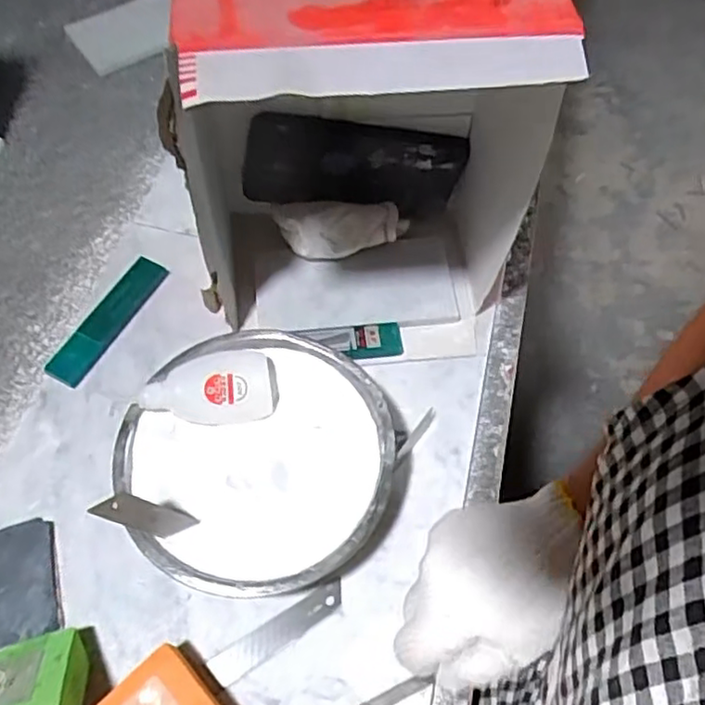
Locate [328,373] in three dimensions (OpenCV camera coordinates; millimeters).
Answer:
(-16, 14, 436)

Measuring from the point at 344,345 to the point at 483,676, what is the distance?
0.774ft

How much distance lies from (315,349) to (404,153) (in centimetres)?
16.3

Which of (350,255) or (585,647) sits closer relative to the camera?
(585,647)

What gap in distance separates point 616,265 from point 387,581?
1.379 m

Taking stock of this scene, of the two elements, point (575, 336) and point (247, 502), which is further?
point (575, 336)

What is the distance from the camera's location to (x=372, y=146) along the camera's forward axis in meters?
0.477

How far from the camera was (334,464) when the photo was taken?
16.34 inches

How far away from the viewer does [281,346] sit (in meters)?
0.445

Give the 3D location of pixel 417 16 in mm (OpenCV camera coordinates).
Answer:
(29, -151, 299)

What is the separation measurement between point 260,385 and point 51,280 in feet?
0.752

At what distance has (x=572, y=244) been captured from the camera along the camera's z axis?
1590mm

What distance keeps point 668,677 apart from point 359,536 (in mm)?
210

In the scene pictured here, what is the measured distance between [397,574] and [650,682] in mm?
237

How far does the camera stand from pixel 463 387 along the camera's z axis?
486 mm

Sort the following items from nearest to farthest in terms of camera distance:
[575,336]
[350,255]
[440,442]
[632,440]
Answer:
[632,440] < [440,442] < [350,255] < [575,336]

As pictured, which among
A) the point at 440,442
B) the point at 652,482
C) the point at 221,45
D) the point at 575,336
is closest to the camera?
the point at 652,482

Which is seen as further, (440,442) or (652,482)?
(440,442)

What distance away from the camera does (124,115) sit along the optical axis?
622 mm

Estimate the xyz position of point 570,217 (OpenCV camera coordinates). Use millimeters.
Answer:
(531, -328, 1618)

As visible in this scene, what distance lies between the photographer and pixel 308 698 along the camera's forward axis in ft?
1.259

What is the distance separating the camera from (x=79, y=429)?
46.1 cm

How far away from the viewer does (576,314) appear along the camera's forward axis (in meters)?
1.464
